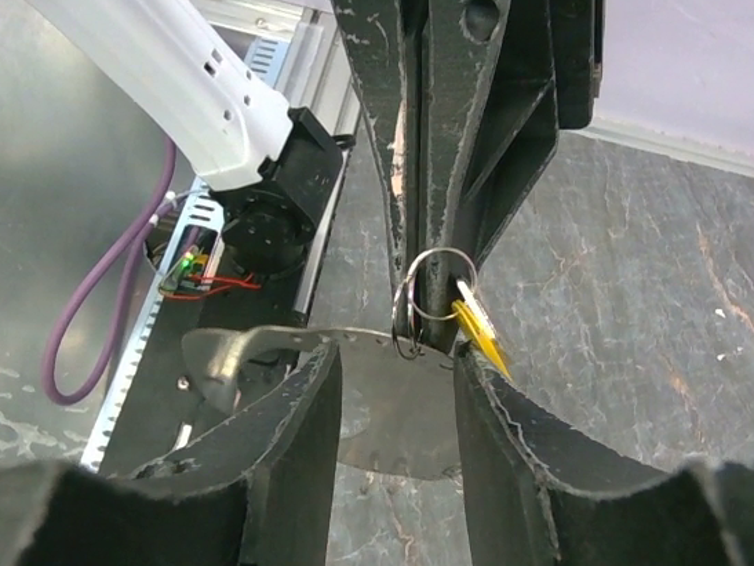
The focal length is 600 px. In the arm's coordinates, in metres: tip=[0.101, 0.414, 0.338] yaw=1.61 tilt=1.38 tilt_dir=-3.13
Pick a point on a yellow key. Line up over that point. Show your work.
Yellow key: at (469, 312)
Spot straight below the gripper: (322, 518)
Offset right in the image: about 0.017 m
Offset up in the image: about 0.010 m
Image right, in the arm's axes = (cos(yaw), sin(yaw)) = (cos(1.61), sin(1.61)) = (-0.039, 0.999)
Image up, in the arm's axes = (-sin(yaw), cos(yaw)) = (-0.999, -0.039)
Move = offset right * image right + offset up * image up = 0.017 * (-0.039, 0.999) + 0.010 * (-0.999, -0.039) = (-0.011, 0.017) m
New position = tip + move = (0.101, 0.414) + (-0.011, 0.017) = (0.090, 0.431) m
Distance to move = sqrt((-0.011)^2 + 0.017^2) = 0.02025 m
Lined up before the move (within 0.02 m)? 0.02025 >= 0.02, so no
